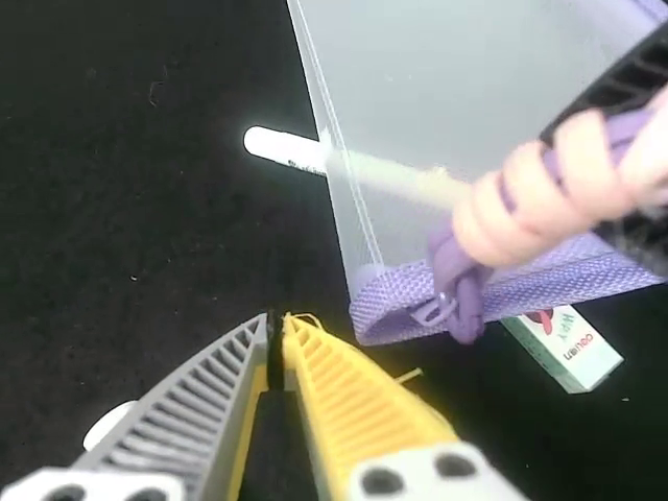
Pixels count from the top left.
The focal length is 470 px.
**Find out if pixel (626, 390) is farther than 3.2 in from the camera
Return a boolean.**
true

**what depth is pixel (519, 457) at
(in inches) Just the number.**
6.0

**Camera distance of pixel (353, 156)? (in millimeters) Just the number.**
198

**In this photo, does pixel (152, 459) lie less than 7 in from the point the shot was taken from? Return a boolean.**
true

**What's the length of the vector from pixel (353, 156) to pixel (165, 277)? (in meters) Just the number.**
0.091

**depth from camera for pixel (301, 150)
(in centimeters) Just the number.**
19.8

